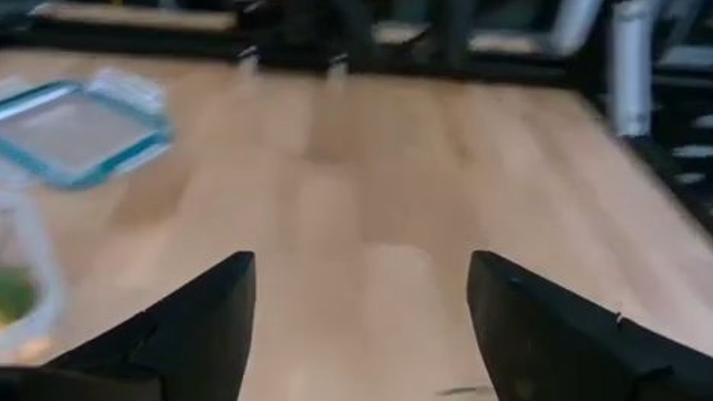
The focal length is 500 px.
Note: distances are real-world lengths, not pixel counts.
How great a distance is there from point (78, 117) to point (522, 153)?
433 millimetres

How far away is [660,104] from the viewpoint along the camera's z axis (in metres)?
0.656

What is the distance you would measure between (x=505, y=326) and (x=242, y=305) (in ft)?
0.156

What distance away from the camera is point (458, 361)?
0.300 m

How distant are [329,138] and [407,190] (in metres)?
0.102

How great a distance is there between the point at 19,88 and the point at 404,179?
39.9cm

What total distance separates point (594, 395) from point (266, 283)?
277 millimetres

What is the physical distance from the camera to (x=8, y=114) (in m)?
0.433

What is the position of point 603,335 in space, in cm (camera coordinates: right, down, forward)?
(3.4, 1.9, 7.2)

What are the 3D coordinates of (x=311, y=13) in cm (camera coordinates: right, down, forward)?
(-2.6, -10.5, 27.5)

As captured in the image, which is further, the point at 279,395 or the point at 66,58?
the point at 66,58

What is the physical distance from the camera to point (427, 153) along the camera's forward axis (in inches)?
19.05

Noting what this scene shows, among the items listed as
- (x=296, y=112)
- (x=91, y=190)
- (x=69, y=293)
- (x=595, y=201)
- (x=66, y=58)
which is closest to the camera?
(x=69, y=293)

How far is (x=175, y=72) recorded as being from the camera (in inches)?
22.11

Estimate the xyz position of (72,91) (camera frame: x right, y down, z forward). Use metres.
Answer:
(-0.292, -0.113, 0.481)

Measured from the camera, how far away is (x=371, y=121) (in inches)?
20.53

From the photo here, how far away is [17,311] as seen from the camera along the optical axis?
0.813 ft

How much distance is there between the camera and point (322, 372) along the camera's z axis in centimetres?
28.0

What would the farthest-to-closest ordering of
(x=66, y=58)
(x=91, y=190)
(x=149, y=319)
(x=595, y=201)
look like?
(x=66, y=58) > (x=595, y=201) > (x=91, y=190) > (x=149, y=319)

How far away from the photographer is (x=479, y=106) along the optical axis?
583mm

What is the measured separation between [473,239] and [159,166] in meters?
0.266

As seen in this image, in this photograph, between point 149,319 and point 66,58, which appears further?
point 66,58

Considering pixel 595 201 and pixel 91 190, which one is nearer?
pixel 91 190
